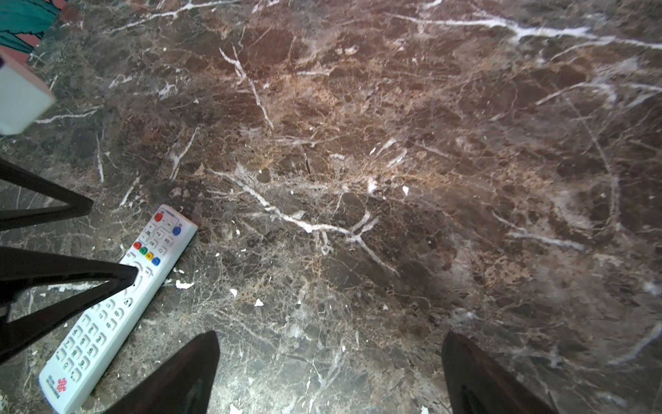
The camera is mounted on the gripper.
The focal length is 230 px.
which farther the point at (331, 14) or the point at (597, 245):
The point at (331, 14)
estimated depth of the point at (384, 183):
21.7cm
more distant: the point at (127, 216) or the point at (380, 189):
The point at (127, 216)
the point at (241, 226) depth estimate:
23.8cm
the point at (69, 204) depth from viewpoint:
20.4cm
the point at (69, 204) distance from the point at (380, 189):
27.7cm
